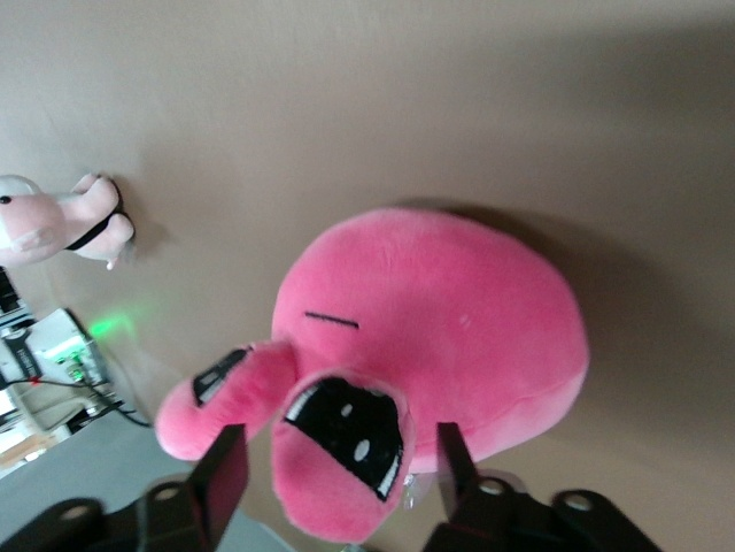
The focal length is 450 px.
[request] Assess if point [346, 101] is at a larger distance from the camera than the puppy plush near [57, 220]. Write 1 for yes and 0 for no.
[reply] 0
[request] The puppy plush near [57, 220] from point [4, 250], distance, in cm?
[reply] 7 centimetres.
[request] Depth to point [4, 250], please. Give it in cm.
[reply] 54 centimetres.
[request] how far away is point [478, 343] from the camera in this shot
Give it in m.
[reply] 0.20 metres.
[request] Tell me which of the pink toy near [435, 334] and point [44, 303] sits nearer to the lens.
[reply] The pink toy near [435, 334].
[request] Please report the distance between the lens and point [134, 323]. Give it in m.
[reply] 0.83 metres.
